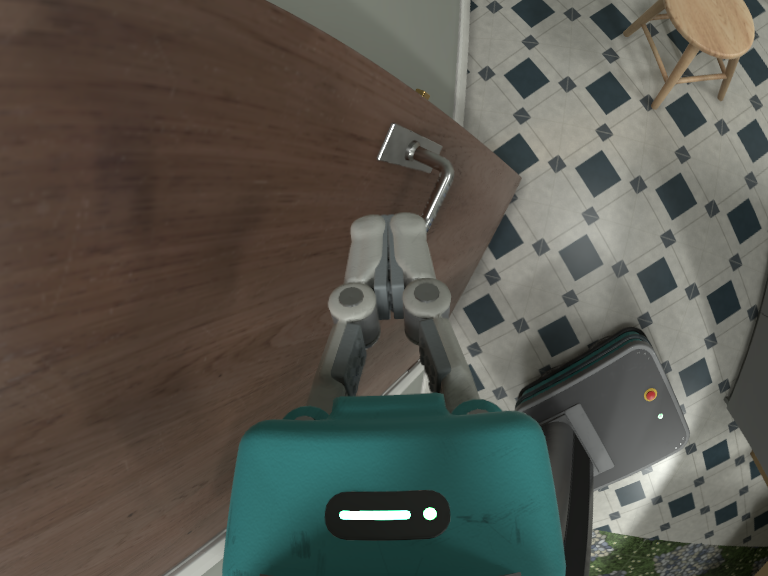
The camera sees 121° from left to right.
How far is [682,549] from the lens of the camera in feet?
3.594

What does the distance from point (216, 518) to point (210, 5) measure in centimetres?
68.2

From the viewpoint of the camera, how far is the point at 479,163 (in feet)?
2.195

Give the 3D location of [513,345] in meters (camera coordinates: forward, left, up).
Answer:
(1.396, -0.524, -0.233)

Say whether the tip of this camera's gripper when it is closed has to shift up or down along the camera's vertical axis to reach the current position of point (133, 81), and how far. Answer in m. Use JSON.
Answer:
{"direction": "up", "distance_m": 0.085}

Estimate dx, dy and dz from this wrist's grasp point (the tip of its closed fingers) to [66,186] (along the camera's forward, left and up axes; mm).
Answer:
(0, 151, 36)

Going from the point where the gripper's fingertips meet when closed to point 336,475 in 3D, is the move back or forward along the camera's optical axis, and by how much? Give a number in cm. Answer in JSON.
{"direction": "back", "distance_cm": 6.7}

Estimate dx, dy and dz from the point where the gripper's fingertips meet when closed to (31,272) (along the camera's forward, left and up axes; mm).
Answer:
(0, 177, -4)

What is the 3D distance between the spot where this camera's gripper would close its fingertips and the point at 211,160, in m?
0.143

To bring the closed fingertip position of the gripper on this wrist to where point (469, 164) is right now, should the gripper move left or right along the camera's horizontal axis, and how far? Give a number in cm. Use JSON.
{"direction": "right", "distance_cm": 15.3}

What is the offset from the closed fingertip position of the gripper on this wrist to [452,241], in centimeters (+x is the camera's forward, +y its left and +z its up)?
(69.8, -15.5, 9.4)

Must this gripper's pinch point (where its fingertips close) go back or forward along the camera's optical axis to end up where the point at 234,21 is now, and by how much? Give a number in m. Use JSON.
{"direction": "forward", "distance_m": 0.026}

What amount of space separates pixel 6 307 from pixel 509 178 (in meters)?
1.132

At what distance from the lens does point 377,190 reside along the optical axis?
0.390m

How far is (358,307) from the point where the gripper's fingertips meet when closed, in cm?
3.3

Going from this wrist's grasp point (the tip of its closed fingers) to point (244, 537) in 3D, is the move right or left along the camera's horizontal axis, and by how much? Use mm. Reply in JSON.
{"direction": "left", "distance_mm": 24}

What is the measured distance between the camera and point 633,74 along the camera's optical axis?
95.4 cm

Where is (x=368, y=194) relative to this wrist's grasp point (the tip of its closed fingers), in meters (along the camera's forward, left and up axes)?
(0.259, 0.018, 0.088)

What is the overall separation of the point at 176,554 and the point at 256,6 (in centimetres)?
71.6

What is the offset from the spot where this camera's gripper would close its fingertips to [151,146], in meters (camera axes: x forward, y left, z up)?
(0.032, 0.122, 0.061)
